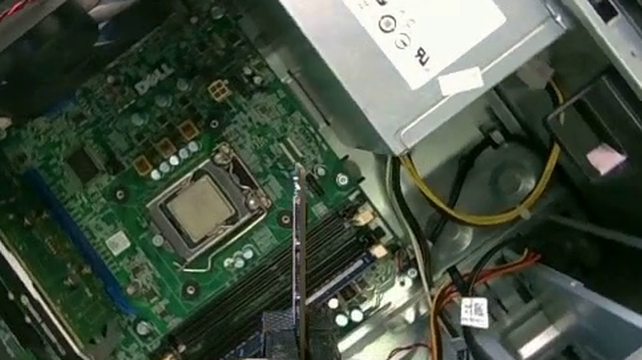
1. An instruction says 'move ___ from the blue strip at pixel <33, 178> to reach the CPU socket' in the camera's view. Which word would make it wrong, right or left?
Left.
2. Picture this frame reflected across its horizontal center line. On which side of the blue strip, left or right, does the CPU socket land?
Right.
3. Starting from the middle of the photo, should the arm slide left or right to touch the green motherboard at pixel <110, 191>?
Left.
